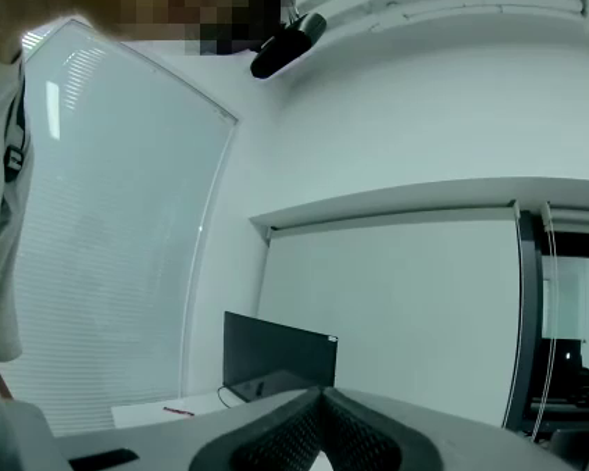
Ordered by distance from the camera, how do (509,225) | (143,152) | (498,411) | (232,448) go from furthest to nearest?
(143,152) → (509,225) → (498,411) → (232,448)

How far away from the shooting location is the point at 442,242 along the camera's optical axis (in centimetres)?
72.7

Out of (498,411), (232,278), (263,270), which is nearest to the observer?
(498,411)

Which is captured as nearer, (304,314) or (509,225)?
(509,225)

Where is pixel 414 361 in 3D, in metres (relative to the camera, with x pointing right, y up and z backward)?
(0.462, -0.474, -0.624)

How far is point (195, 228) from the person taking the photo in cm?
113.5

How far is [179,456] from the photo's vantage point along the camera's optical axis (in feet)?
0.120

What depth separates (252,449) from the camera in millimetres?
44

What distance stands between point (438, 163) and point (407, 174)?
12.9 cm

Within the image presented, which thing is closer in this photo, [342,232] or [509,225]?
[509,225]

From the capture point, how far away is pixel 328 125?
1.230 meters

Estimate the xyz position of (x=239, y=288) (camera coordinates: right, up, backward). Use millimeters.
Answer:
(-346, -318, -1259)

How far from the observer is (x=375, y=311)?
802mm

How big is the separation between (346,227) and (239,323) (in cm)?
68.7

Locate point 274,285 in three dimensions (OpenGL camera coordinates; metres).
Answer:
(-0.125, -0.299, -1.239)

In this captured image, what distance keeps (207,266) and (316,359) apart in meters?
0.847

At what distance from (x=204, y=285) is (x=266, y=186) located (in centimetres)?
71.5

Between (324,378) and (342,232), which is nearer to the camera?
(324,378)

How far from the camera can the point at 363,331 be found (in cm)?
80.3

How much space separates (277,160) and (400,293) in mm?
1135

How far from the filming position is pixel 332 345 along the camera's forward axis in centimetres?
49.9

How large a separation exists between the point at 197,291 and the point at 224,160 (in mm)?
801

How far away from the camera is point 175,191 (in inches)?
42.36
